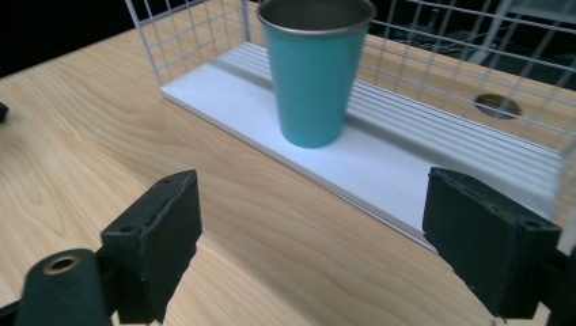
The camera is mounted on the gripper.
what is distance of the cup seen at (313, 75) to the camera
Give it in millimeters. -> Its depth is about 223 mm.
how far is it the white shelf seen at (409, 169) to the cup seen at (313, 75)
Give it in millimeters. -> ~123 mm
Depth estimate for the surface at (541, 137), please. Give it in millimeters. -> It's 302 mm away.
Can you tell how far the white shelf seen at (409, 169) is from the camera? Give it in millimeters. -> Close to 265 mm.
So is the surface at (56, 128) further from the camera than 610 mm, would you say? (Y/N) -> N
Can you measure the surface at (53, 245) to the surface at (291, 177)? Give it in millimeters. -> roughly 201 mm
Calculate the distance from the surface at (56, 128) to the surface at (215, 71). Give it in millimeters. -> Just about 194 mm.
